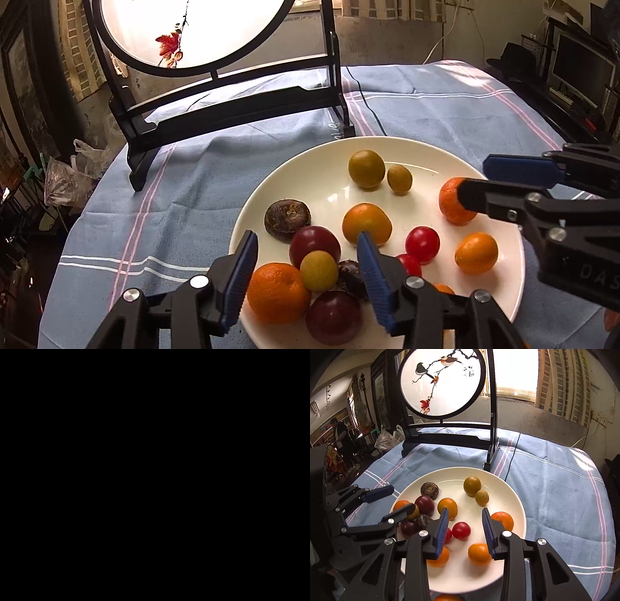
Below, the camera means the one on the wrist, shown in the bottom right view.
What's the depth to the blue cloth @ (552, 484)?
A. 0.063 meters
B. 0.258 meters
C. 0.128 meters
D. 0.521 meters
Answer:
B. 0.258 meters
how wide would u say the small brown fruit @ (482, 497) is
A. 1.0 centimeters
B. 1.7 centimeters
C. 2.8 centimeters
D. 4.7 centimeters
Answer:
C. 2.8 centimeters
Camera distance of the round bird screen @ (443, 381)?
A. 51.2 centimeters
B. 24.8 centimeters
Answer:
B. 24.8 centimeters
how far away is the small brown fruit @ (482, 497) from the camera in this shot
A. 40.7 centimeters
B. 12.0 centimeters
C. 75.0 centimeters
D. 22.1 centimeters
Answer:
D. 22.1 centimeters
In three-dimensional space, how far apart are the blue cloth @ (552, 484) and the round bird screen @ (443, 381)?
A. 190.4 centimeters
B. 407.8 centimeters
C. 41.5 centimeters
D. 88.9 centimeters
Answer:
C. 41.5 centimeters
